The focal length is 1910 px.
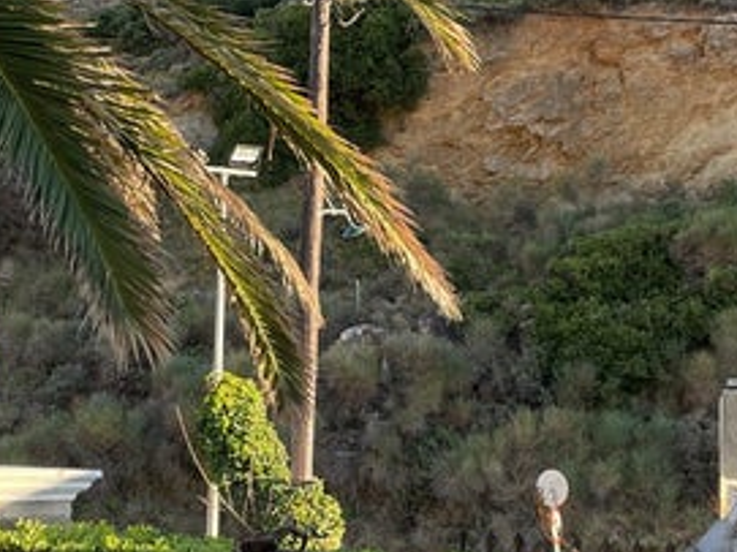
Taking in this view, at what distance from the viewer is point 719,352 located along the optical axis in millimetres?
23367

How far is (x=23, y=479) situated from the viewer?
747 centimetres

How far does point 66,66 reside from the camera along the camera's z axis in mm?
5589

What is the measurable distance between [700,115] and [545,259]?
3369mm

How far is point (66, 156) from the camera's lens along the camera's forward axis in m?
5.52

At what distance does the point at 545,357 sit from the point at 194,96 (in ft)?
28.0

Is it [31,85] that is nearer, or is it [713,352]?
[31,85]

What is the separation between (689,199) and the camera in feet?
87.7

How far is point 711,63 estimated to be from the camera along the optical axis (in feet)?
89.0

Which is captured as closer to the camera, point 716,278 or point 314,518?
point 314,518

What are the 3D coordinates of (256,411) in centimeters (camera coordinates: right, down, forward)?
(-79, 96, 1348)

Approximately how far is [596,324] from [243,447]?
11399 mm

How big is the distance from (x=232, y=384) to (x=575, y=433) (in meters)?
9.35

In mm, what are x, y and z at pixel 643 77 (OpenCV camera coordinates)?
(3979, -2875, 27616)

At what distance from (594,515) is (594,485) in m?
0.33

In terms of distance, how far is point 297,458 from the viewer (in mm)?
16455

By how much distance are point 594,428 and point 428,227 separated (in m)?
5.53

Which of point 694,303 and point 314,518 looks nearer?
point 314,518

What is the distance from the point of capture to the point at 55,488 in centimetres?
771

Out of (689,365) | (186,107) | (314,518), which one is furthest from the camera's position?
(186,107)

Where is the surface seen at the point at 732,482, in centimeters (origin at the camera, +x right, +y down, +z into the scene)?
(71, 40, 370)

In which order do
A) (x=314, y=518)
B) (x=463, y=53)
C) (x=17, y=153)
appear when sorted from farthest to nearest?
(x=314, y=518)
(x=463, y=53)
(x=17, y=153)

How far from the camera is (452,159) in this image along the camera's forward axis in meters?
28.8
